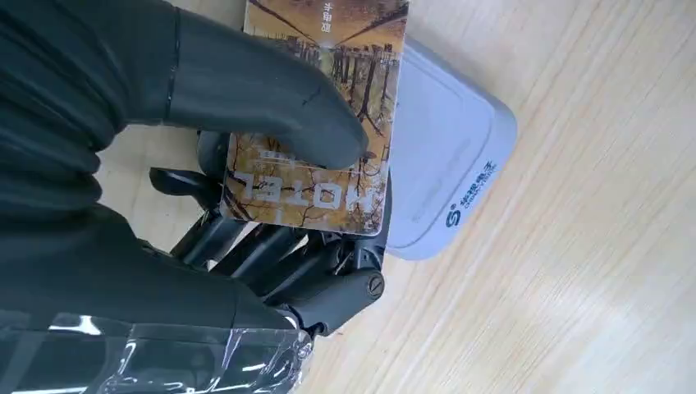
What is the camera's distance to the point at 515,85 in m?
0.17

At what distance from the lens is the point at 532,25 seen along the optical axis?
6.32 inches

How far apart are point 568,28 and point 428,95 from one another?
87mm

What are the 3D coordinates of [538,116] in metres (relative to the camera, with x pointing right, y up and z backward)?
(0.094, 0.042, -0.176)

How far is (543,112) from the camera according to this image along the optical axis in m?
0.17

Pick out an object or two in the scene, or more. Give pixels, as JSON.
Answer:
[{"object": "white card sensor", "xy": [446, 163]}]

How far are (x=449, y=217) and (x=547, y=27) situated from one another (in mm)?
99

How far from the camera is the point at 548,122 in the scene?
0.18 metres

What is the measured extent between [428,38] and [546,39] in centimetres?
5.9

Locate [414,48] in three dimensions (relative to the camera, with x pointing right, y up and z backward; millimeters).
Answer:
(24, 56, -130)

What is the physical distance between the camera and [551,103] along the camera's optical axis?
17.4 centimetres

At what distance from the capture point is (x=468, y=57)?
162 mm

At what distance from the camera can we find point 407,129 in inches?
5.50

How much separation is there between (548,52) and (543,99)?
0.02 metres

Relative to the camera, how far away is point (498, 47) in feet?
0.53
